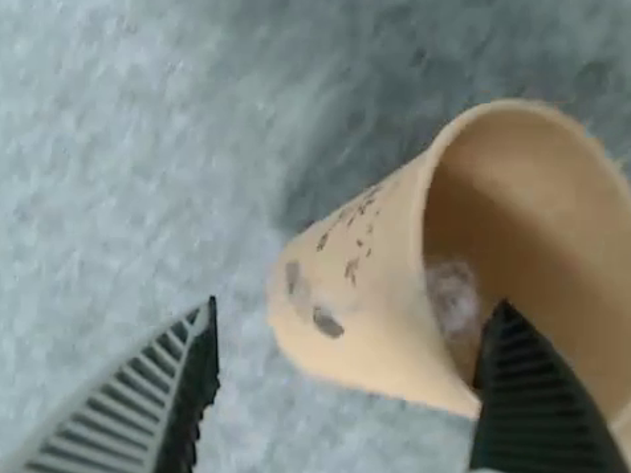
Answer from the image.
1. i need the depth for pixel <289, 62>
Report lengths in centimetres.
About 20.4 cm
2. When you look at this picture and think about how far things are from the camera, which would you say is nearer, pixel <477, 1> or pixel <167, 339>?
Pixel <167, 339>
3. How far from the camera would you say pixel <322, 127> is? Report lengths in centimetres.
About 20.7 cm
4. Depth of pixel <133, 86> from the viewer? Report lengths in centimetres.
About 22.1 cm
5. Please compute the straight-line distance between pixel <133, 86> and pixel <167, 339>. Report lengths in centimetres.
About 13.6 cm
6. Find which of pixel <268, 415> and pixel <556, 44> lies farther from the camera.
Pixel <268, 415>
